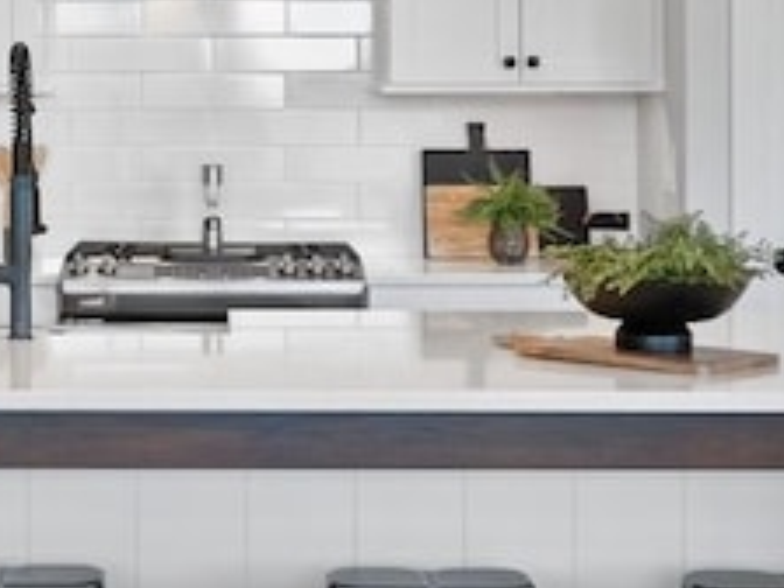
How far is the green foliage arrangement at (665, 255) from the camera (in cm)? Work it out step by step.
Opposite edges: (551, 262), (780, 249)
True size ≈ 35.7 cm
Size in pixels = √((780 - 551)² + (262 - 249)²) = 229 px
Focal length ≈ 1970 px
Distance = focal length × true size / size in pixels = 1970 × 35.7 / 229 = 307.1 cm
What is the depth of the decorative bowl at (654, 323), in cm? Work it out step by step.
Opposite edges: (581, 300), (738, 300)
True size ≈ 24.7 cm
Size in pixels = 738 - 581 = 157 px
Distance = focal length × true size / size in pixels = 1970 × 24.7 / 157 = 309.9 cm
